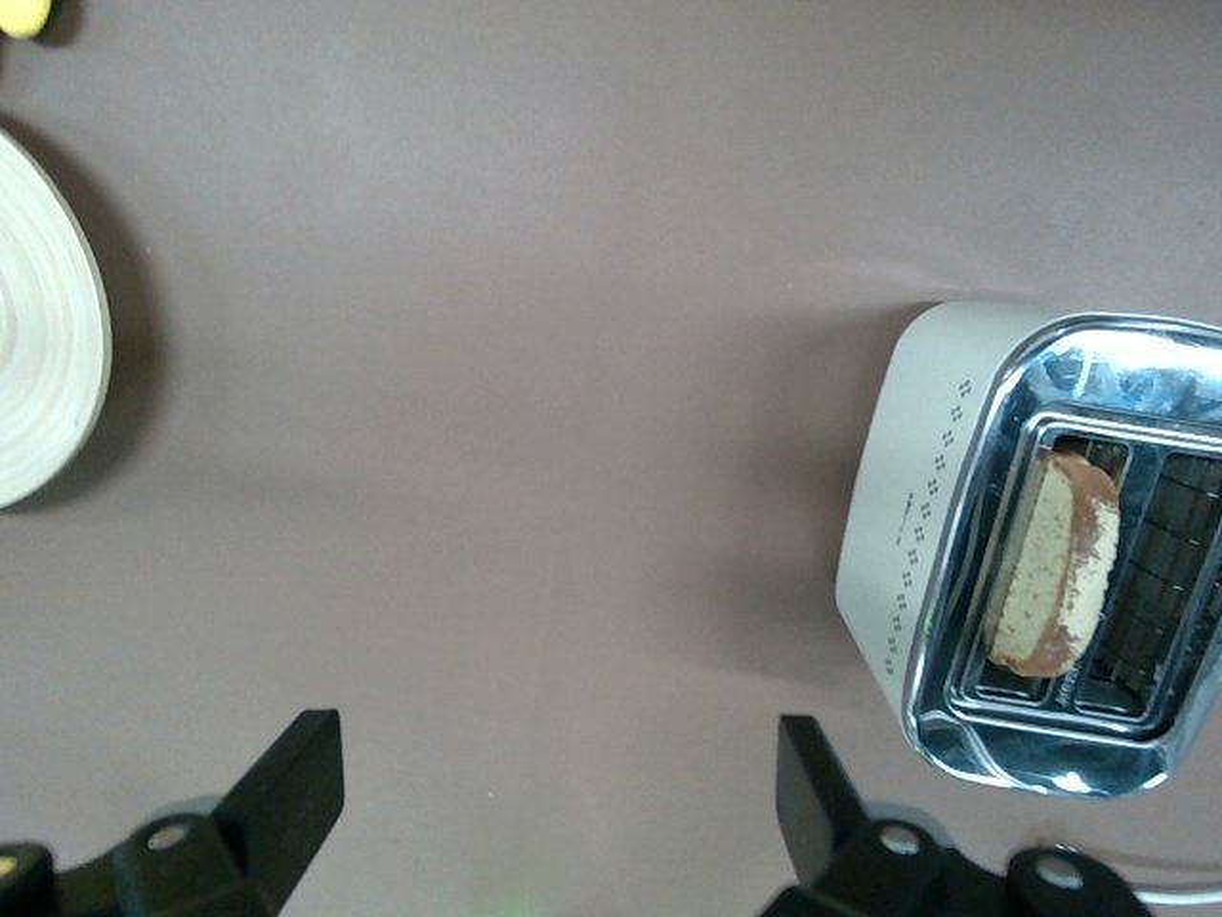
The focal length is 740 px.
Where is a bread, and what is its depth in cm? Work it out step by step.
Pixel: (1058, 554)
Opposite edges: (1028, 674), (1083, 460)
Size in the image = sqrt((1083 - 1028)^2 + (674 - 460)^2) = 221 px
Real size: about 10.3 cm
Distance from the camera = focal length * real size / size in the image = 740 * 10.3 / 221 = 34.5 cm
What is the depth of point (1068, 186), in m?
0.477
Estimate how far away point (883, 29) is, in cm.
46.2
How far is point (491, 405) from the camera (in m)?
0.531
